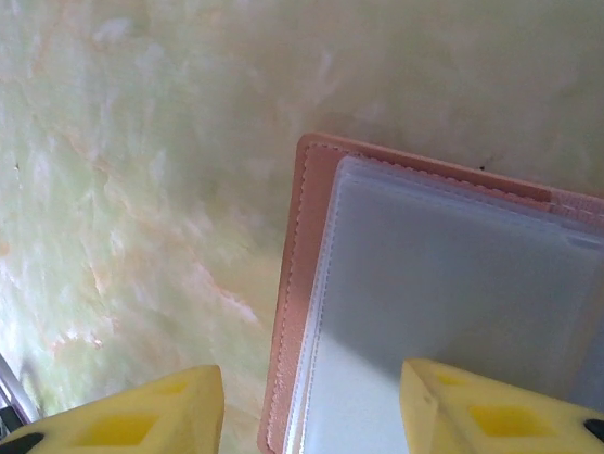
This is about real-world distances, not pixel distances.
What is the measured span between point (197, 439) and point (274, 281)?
0.197ft

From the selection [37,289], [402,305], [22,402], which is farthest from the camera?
[22,402]

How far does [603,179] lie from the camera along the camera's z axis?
7.4 centimetres

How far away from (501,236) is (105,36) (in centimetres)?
17.3

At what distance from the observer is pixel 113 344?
21.2 centimetres

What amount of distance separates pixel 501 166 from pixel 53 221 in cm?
23.9

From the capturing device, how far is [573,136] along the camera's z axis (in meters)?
0.08

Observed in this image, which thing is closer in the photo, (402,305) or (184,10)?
(402,305)

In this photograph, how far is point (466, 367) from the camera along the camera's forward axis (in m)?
0.09

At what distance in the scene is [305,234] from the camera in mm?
115

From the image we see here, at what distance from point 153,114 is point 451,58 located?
11.4 cm

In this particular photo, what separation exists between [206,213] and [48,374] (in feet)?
0.72

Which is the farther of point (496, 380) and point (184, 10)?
point (184, 10)

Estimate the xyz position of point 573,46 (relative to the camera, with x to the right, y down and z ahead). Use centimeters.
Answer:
(4.8, -3.2, 7.4)

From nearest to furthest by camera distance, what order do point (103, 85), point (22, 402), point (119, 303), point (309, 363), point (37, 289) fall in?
point (309, 363), point (103, 85), point (119, 303), point (37, 289), point (22, 402)

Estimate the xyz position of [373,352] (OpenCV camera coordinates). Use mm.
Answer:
(17, 30, 103)

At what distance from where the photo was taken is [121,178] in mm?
182

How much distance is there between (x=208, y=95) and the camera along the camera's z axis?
138 millimetres

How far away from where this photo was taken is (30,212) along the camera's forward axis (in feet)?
0.85

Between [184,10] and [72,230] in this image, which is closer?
[184,10]

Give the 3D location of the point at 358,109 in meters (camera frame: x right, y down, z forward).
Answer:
(0.014, -0.029, 0.103)

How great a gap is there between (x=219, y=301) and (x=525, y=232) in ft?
0.34

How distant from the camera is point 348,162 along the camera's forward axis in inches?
3.95
